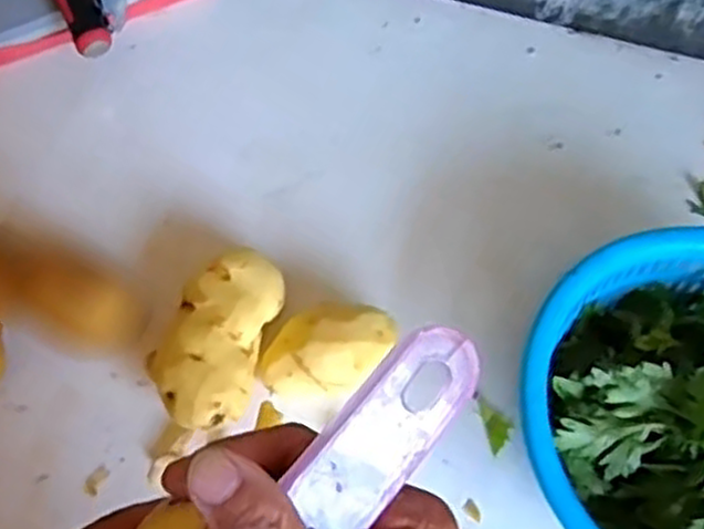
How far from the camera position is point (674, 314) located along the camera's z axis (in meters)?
0.606

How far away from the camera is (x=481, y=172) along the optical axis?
69.0 cm

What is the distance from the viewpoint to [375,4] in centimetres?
74.4

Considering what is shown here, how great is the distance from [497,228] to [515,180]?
49 millimetres

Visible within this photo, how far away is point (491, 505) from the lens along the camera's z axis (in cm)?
58.6

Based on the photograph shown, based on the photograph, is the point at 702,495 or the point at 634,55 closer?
the point at 702,495

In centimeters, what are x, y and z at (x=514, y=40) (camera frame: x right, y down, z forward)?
(13.9, -19.6, 75.3)

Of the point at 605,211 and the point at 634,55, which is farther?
the point at 634,55

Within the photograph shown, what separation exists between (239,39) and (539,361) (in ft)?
1.237

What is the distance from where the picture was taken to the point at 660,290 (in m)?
0.613

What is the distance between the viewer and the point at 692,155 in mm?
723

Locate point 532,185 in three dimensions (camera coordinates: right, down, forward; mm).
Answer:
(143, -63, 693)

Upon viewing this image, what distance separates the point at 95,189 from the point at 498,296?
326mm

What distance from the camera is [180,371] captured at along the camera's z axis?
1.743 ft

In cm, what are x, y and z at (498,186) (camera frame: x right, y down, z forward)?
(11.6, -6.2, 68.7)

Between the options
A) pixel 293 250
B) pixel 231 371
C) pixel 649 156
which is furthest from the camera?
pixel 649 156

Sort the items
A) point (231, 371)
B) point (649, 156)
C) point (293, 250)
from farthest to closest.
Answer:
point (649, 156)
point (293, 250)
point (231, 371)

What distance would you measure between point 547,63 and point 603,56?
1.98 inches

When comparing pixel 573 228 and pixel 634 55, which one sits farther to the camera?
pixel 634 55

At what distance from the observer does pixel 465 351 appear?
0.940 ft

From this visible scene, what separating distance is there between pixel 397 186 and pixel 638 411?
0.799ft

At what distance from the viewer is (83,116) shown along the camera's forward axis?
0.655 m

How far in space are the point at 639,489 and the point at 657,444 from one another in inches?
1.28
